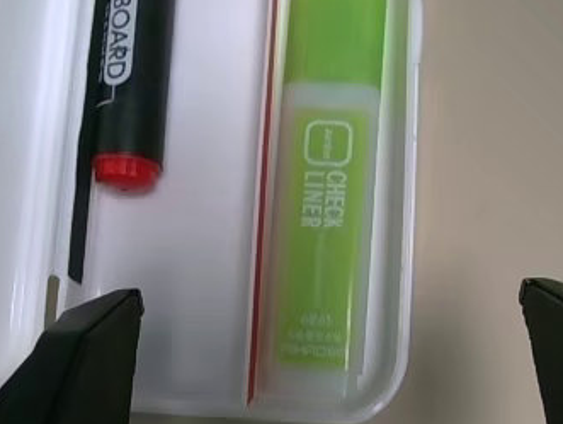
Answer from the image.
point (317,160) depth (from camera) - 16.7 cm
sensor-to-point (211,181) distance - 18.0 cm
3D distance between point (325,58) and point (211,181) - 4.3 cm
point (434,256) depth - 17.4 cm
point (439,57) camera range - 18.9 cm
